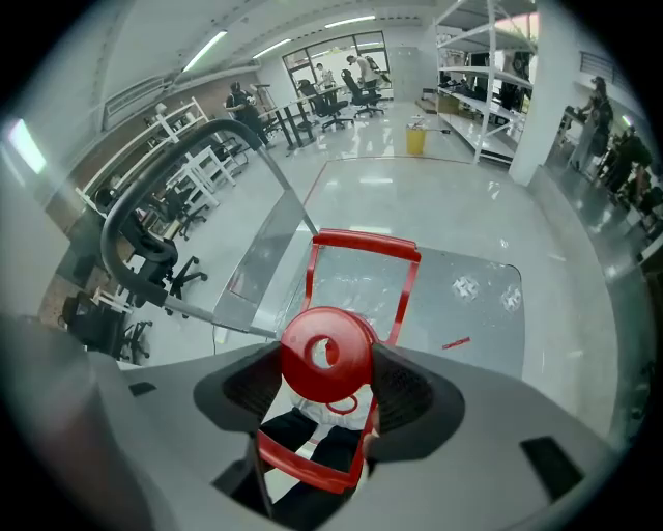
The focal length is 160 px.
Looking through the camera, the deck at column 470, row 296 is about 0.48 m away.
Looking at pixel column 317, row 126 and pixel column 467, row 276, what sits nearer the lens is pixel column 467, row 276.
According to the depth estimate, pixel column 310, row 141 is 2.22 m from the camera.
